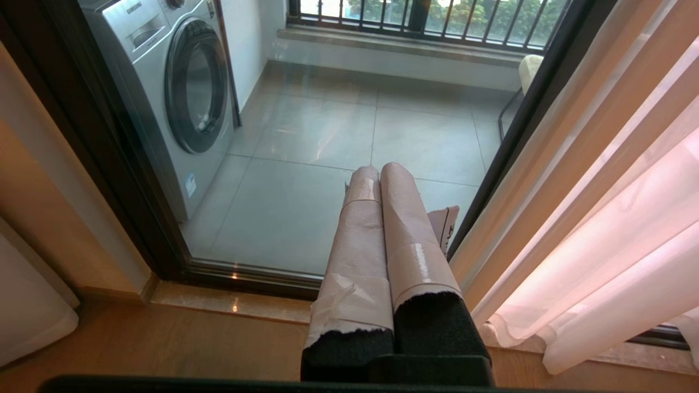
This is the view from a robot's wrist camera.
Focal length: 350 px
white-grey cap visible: no
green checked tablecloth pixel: not found
